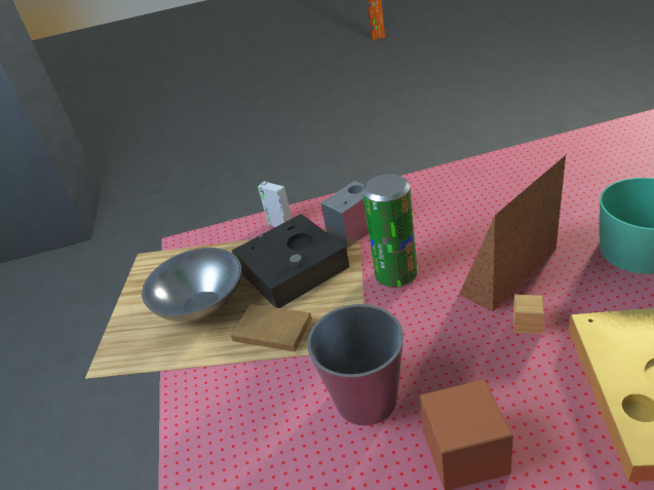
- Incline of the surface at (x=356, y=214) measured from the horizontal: 90 degrees
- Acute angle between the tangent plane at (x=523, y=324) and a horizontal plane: 90 degrees
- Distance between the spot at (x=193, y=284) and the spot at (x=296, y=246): 6in
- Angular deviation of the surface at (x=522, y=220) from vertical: 0 degrees
